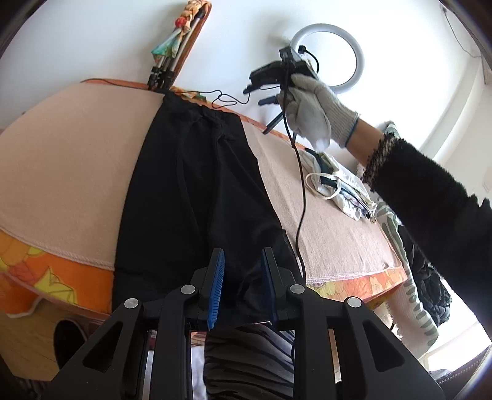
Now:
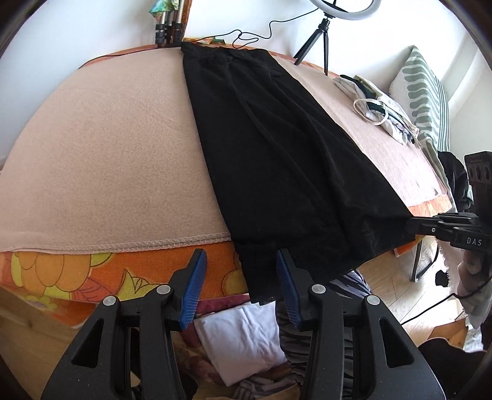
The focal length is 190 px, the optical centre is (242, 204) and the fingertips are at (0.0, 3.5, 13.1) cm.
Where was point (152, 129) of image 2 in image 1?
[102, 164]
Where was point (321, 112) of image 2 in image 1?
[254, 180]
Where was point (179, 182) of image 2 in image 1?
[102, 216]
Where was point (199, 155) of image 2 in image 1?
[124, 199]
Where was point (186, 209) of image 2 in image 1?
[99, 238]
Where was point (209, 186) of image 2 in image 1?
[117, 223]
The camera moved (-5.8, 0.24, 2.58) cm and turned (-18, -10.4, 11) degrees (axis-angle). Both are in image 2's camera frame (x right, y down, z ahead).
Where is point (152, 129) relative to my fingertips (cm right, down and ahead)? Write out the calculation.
Match in image 1: (102, 164)
Lens distortion: too large to triangulate
Estimated depth ≈ 17.9 cm
Right of the camera ≈ -9.9 cm
Down from the camera ≈ -8.2 cm
Offset = (right, down, depth) - fingertips = (-9.9, -8.2, 17.9) - (0.0, 3.5, 13.1) = (-9.9, -11.7, 4.8) cm
Between the fingers? no
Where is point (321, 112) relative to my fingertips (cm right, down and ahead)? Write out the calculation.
Match in image 1: (254, 180)
Lens distortion: too large to triangulate
Estimated depth ≈ 26.1 cm
Right of the camera ≈ 12.7 cm
Down from the camera ≈ -14.8 cm
Offset = (right, down, depth) - fingertips = (12.7, -14.8, 26.1) - (0.0, 3.5, 13.1) = (12.7, -18.3, 13.0) cm
Between the fingers? no
